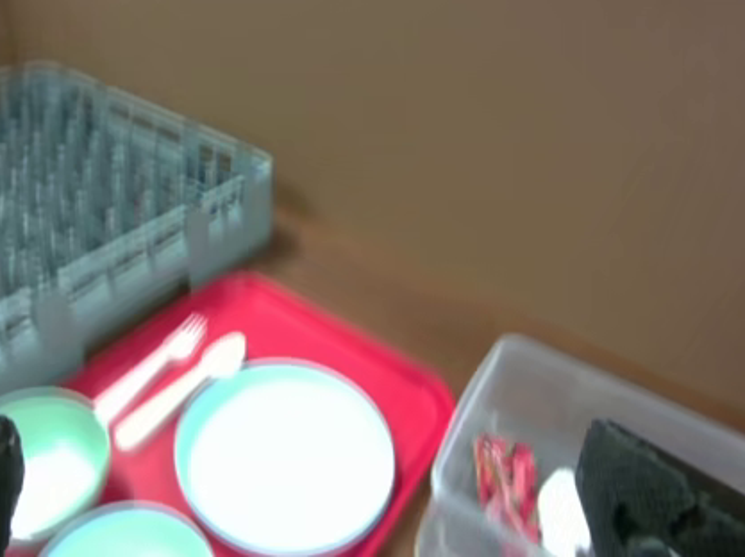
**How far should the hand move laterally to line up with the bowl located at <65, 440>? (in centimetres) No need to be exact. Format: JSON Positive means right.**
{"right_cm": -20}

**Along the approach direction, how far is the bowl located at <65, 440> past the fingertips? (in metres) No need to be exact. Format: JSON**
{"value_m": 0.29}

